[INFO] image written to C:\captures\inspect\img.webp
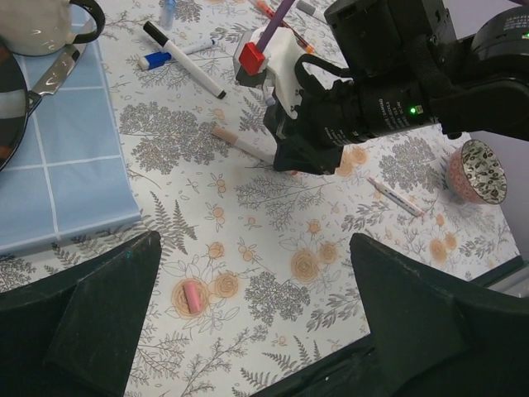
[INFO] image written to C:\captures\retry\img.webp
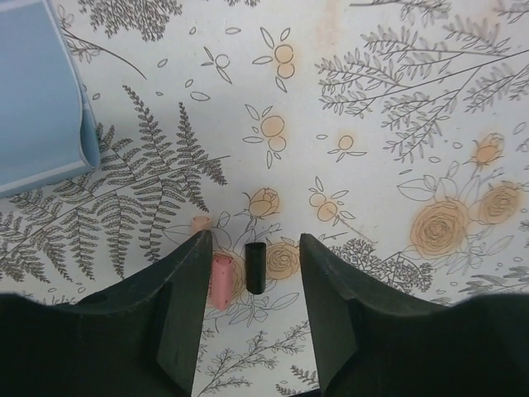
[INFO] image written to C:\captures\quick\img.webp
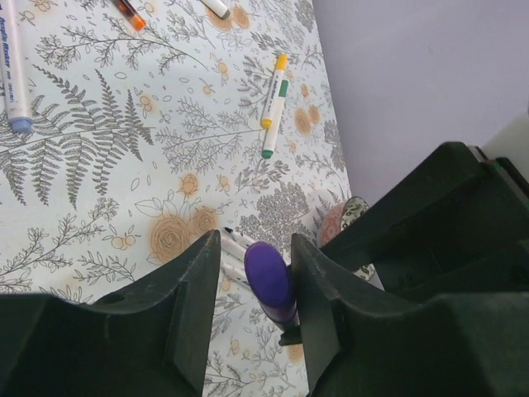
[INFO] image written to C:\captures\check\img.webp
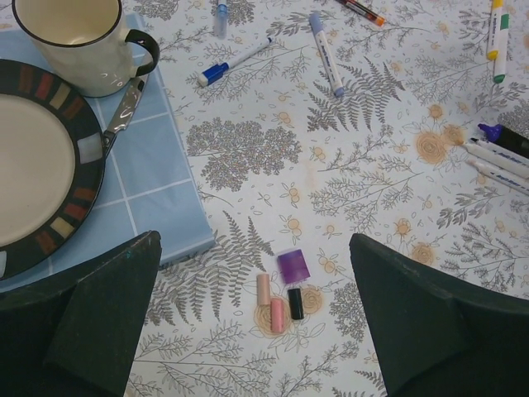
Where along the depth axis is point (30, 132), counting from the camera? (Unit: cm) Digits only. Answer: 32.5
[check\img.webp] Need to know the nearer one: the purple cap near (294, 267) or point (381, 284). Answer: point (381, 284)
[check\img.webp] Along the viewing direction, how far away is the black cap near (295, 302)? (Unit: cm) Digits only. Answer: 32.9
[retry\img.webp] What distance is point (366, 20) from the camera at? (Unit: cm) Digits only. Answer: 16.3
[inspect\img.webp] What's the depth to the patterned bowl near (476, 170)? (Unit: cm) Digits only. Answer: 57.9
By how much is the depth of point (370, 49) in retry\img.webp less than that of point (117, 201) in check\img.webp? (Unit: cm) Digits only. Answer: 16.3
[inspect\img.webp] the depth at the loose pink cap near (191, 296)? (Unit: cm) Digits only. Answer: 32.9
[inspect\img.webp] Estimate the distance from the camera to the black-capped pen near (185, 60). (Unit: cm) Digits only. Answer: 39.6
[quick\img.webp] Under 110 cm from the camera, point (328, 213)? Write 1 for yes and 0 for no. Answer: 1
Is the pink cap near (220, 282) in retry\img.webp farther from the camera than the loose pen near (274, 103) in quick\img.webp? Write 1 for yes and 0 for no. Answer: 0
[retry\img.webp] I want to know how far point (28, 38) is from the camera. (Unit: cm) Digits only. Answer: 14.8
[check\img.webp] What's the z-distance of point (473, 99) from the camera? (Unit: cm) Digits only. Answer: 44.5
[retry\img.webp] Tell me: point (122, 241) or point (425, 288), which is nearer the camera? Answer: point (122, 241)
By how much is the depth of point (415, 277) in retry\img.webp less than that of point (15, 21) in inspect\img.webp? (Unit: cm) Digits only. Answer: 7.1
